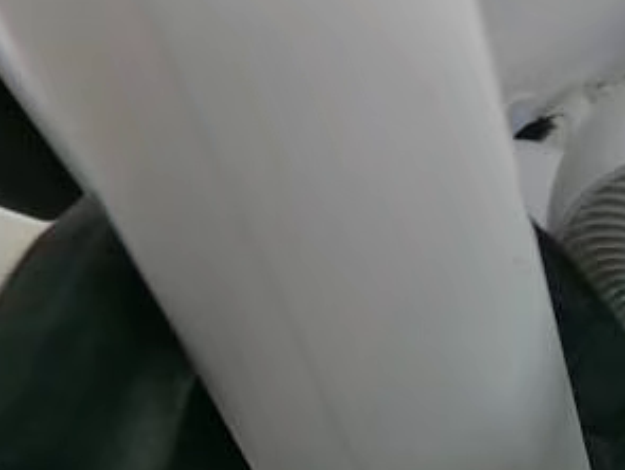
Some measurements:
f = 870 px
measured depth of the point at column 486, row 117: 6.3 centimetres
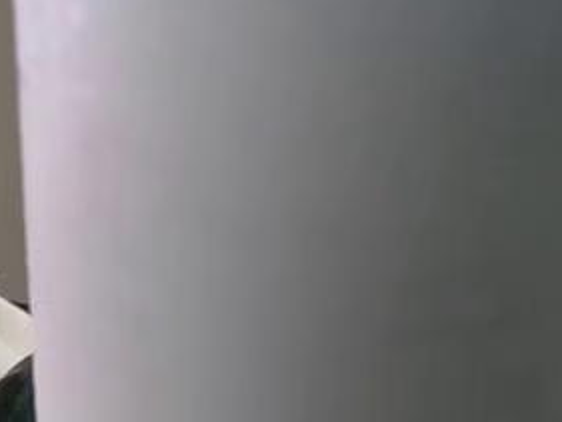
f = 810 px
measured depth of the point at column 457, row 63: 4.4 centimetres
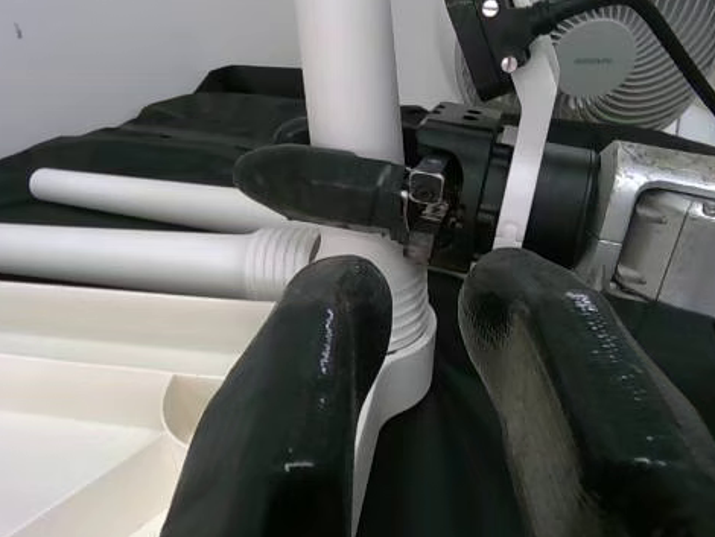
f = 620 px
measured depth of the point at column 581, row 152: 21.1 centimetres
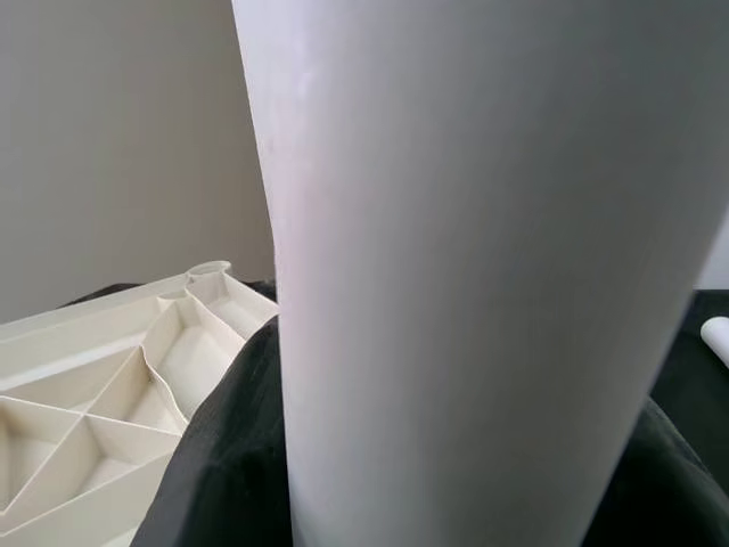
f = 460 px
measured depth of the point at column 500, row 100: 4.1 centimetres
